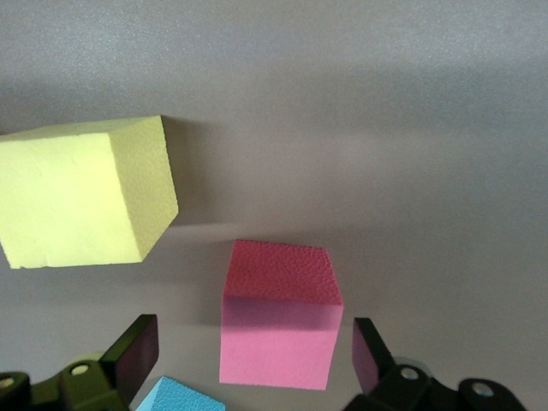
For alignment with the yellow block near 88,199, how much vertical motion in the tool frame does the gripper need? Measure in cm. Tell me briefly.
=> Offset is 6.8 centimeters up.
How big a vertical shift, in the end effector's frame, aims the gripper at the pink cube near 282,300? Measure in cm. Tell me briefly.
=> Around 1.8 centimeters up, I think.
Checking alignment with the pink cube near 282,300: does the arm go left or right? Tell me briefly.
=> I'd say right.
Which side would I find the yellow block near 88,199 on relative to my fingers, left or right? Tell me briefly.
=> Looks like left.
